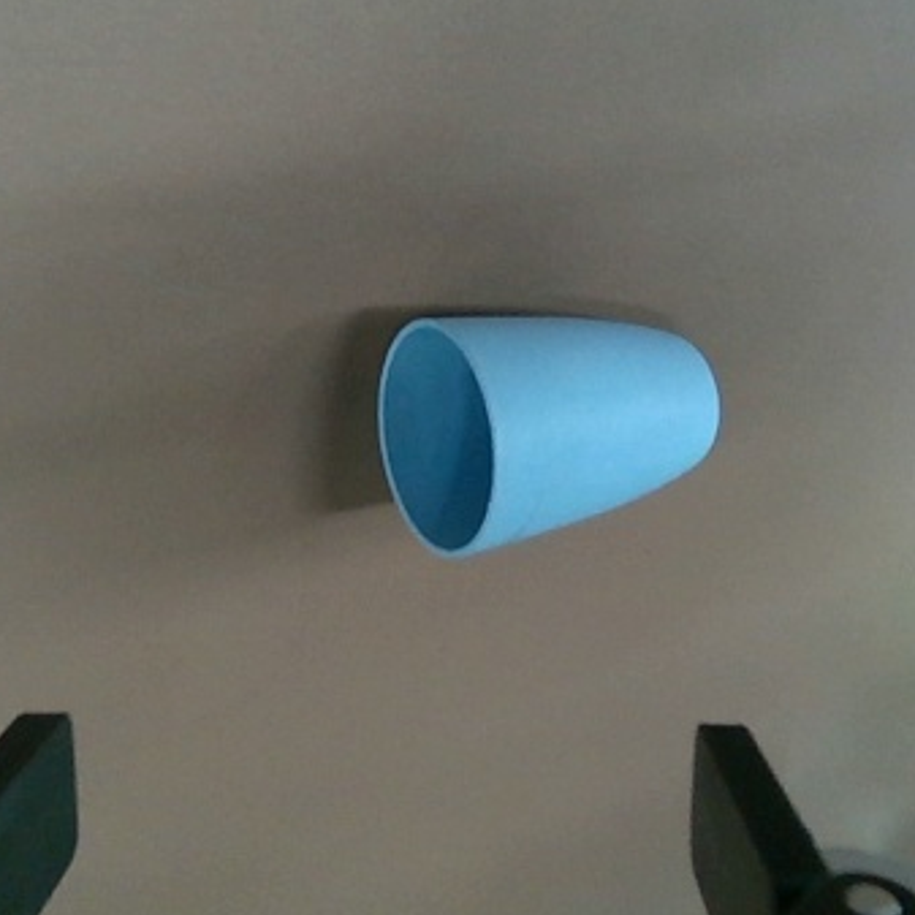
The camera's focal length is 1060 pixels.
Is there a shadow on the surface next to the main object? Yes, there is.
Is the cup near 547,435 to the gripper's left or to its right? right
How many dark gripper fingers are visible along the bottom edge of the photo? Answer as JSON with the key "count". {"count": 2}
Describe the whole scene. A light blue cup lies on its side on a plain grey-brown surface, with its open end facing left. Two dark gripper fingers show at the lower left and lower right of the view. The rest of the surface is mostly bare, with soft shadows across it.
